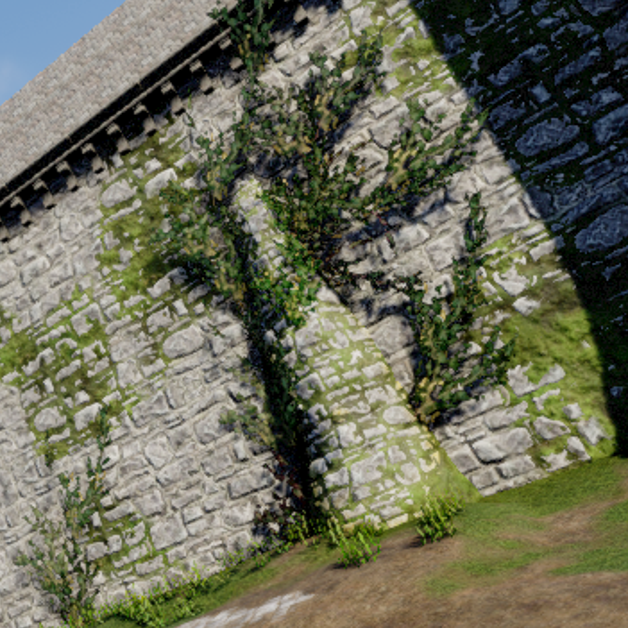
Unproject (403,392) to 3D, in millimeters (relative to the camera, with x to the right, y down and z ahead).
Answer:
(1994, 1881, 13617)

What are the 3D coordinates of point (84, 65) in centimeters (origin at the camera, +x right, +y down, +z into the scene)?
(-690, -735, 1686)

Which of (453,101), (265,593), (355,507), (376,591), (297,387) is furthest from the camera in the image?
(453,101)

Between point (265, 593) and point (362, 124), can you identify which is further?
point (362, 124)

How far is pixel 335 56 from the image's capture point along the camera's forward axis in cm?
1525

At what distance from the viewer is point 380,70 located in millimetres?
14885

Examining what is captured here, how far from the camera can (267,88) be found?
15.7 m

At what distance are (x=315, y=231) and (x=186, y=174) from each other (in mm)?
4421

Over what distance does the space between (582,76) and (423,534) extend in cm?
1041

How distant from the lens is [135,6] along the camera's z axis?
16.6 metres

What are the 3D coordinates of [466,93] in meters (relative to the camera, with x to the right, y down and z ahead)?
(3.40, -5.04, 14.25)

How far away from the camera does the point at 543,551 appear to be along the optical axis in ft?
29.0

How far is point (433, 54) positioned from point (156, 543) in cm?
1428

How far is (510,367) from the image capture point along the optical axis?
13.2m

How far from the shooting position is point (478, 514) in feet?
35.7

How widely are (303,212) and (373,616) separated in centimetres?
960

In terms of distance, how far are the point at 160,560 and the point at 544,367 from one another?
425 inches

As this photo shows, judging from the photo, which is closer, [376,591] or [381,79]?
[376,591]

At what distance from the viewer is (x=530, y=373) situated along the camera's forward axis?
42.9 ft

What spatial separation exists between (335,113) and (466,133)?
10.2ft

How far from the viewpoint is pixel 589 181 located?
1330cm

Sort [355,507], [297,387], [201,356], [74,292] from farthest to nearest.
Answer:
[74,292] → [201,356] → [297,387] → [355,507]
